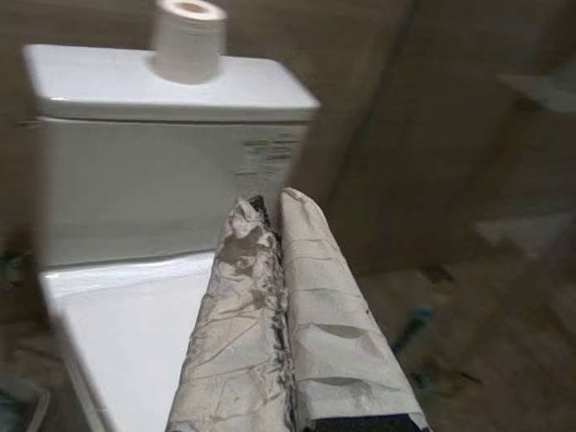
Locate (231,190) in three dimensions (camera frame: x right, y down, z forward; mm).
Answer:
(-94, -42, 903)

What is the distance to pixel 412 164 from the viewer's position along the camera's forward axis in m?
1.13

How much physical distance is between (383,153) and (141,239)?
0.57 meters

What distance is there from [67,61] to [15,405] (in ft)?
1.81

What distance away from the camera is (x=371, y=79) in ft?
4.03

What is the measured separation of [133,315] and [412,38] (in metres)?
0.77

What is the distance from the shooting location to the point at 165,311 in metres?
0.82

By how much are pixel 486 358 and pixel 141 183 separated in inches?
26.46

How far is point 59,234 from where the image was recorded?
0.83 metres

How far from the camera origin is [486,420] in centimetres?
103.7

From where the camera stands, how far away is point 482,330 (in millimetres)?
991

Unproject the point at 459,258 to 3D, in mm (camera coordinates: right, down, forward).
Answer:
(311, 80, 1035)

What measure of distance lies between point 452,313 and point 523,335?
134mm

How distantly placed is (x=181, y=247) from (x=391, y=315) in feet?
1.68

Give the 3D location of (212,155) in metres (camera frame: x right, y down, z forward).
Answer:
(-0.118, -0.093, 0.843)

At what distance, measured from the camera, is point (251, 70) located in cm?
94.7

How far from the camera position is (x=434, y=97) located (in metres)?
1.08

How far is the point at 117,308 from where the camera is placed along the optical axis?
31.40 inches

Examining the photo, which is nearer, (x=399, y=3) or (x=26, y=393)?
(x=26, y=393)

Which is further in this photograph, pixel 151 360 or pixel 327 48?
pixel 327 48

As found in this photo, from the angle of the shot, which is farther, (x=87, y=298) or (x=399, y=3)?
(x=399, y=3)
